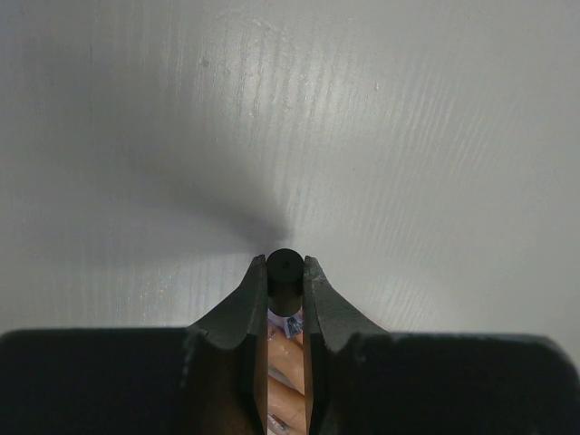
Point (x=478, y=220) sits 7.5 in from the camera.
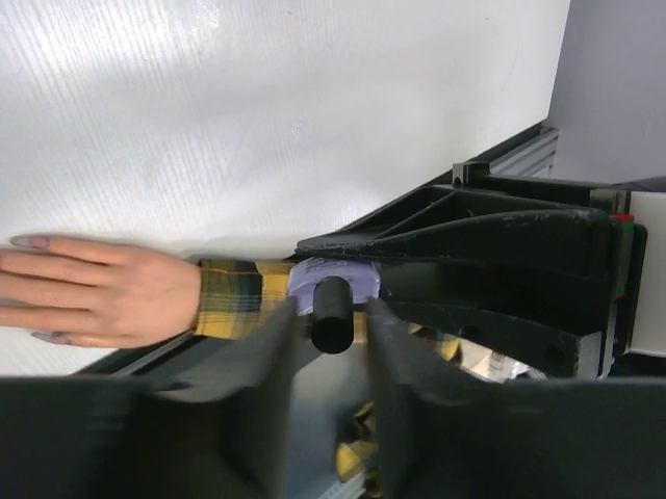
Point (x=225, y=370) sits 3.2 in from the camera.
